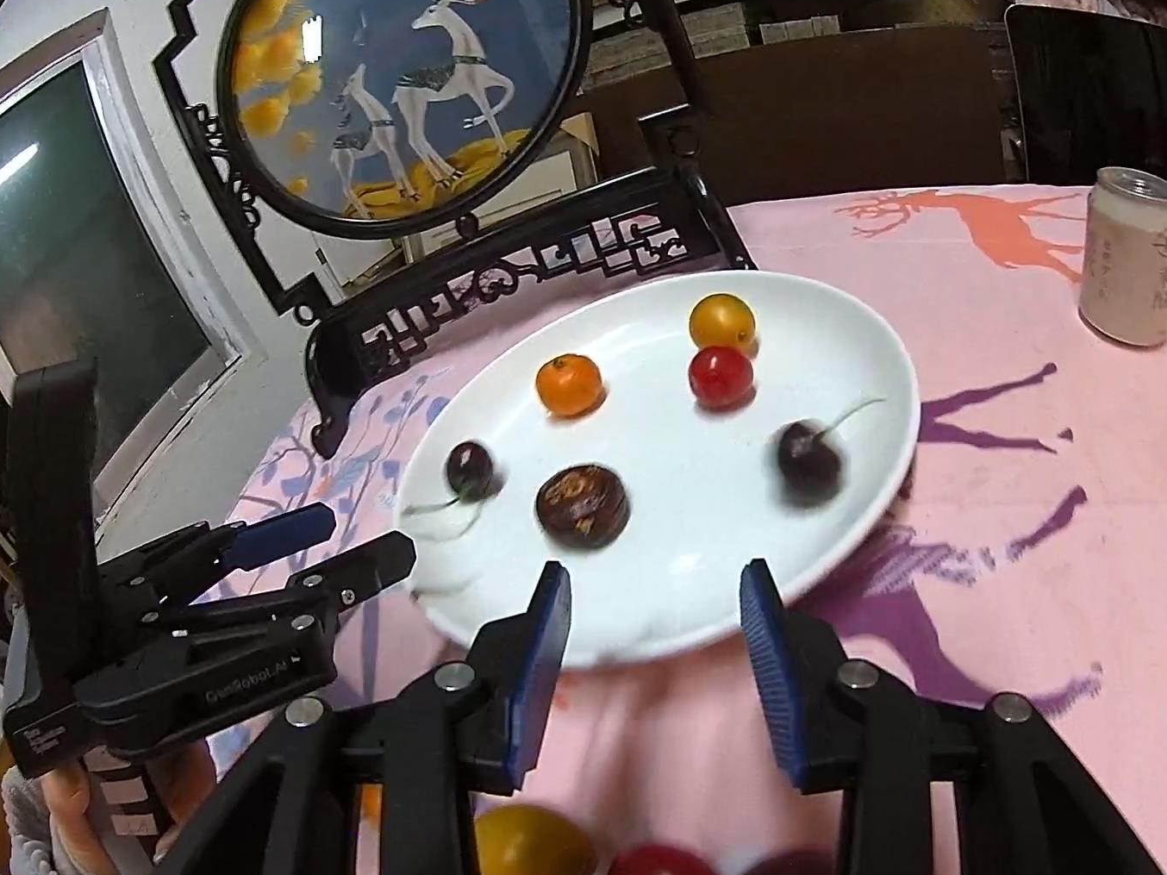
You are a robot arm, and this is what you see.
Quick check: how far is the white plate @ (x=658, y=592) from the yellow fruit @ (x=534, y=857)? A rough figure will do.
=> About 11 cm
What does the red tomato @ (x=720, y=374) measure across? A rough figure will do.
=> About 3 cm
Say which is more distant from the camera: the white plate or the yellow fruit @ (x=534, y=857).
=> The white plate
